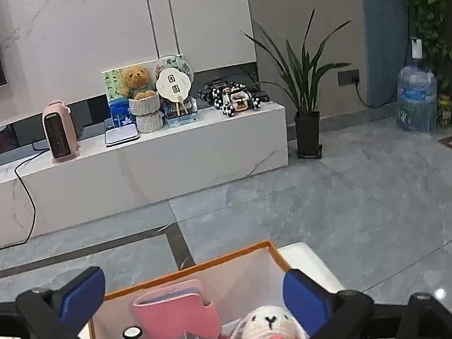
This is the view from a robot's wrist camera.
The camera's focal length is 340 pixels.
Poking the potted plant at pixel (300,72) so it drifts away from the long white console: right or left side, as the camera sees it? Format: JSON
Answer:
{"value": "left"}
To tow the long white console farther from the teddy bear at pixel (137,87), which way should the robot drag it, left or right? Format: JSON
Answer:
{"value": "right"}
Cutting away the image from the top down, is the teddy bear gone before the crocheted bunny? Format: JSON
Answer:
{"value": "yes"}
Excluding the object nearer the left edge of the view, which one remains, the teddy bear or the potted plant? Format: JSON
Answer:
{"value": "the potted plant"}
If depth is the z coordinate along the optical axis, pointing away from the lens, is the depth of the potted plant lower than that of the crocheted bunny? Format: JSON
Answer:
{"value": "no"}
